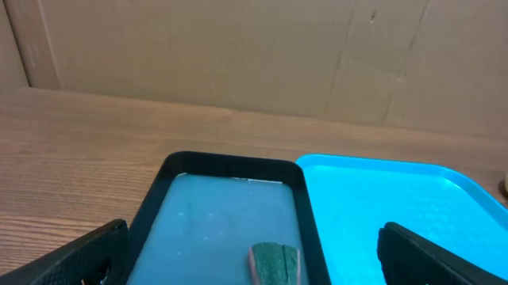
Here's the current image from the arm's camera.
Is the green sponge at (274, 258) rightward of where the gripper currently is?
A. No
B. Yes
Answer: B
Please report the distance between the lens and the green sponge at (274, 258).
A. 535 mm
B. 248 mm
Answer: B
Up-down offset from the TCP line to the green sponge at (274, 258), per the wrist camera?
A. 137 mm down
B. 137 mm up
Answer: A
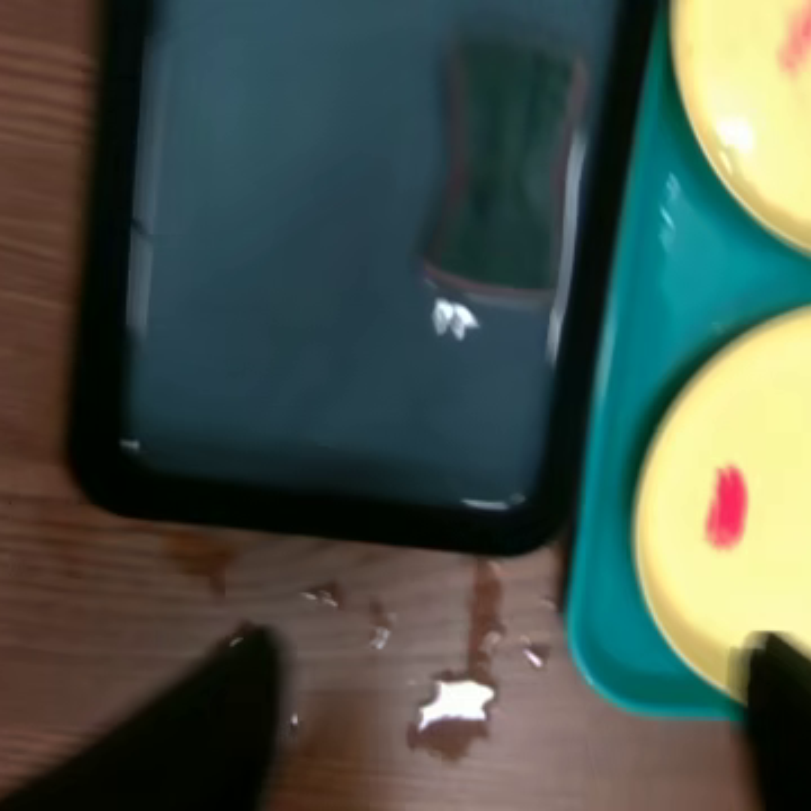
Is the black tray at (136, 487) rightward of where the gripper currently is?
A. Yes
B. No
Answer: B
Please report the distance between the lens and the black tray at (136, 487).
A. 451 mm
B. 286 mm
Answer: B
